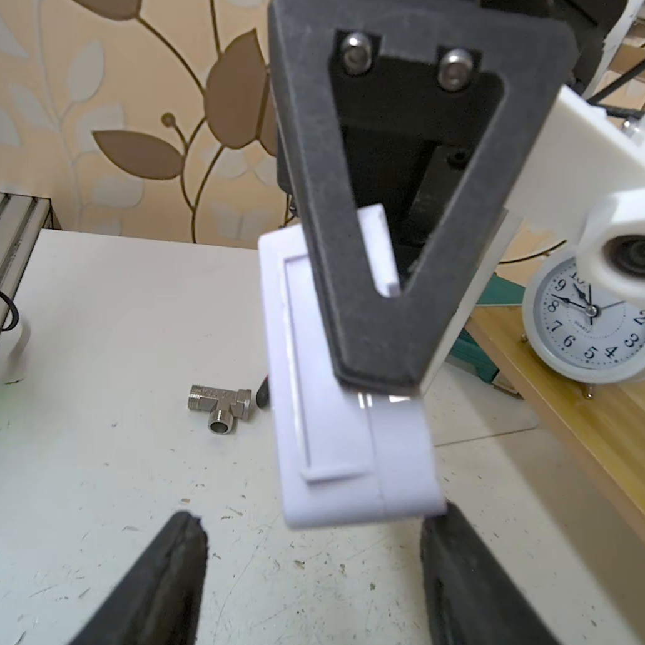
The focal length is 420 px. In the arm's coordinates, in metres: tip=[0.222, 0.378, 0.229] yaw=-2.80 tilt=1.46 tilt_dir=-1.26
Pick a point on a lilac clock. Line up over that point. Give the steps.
Lilac clock: at (340, 448)
Spot straight below the gripper: (310, 535)
Offset right in the picture ≈ -0.005 m (as if seen from straight overhead; perspective puts the point's pixel right of the landing spot)
Offset up in the picture ≈ -0.004 m
Picture right, in the arm's axes = (cos(yaw), sin(yaw)) = (cos(-2.80), sin(-2.80)) = (-0.942, -0.335)
Picture up, in the arm's axes = (-sin(yaw), cos(yaw)) = (0.335, -0.942)
Move = offset right * picture right + offset up * picture up = -0.005 * (-0.942, -0.335) + (-0.004) * (0.335, -0.942) = (0.003, 0.005) m
Target = tip + move = (0.222, 0.378) + (0.003, 0.005) = (0.225, 0.383) m
Distance to move = sqrt(0.003^2 + 0.005^2) = 0.006 m
Lined up before the move (within 0.02 m)? 0.006 < 0.02, so yes
